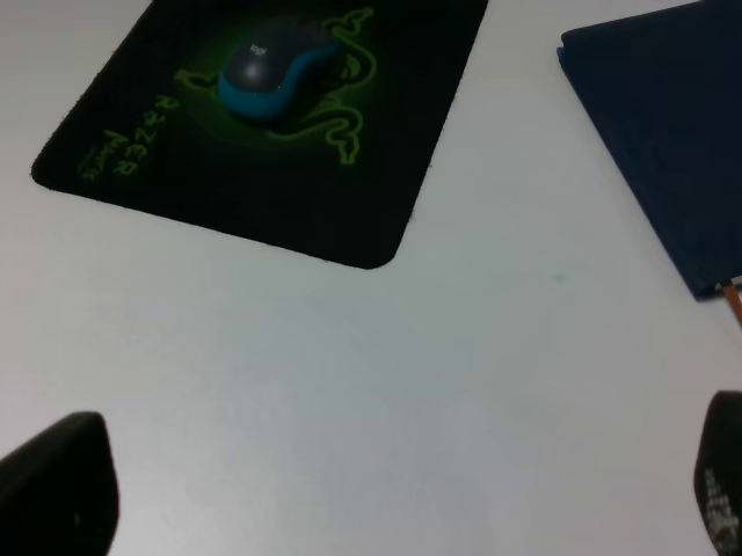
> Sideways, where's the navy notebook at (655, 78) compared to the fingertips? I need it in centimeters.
Approximately 17.9 centimeters to the right.
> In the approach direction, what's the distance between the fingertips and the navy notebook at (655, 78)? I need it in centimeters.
It's 37.2 centimeters.
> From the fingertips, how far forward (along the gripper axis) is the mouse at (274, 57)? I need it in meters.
Roughly 0.371 meters.
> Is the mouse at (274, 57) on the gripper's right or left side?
The answer is left.
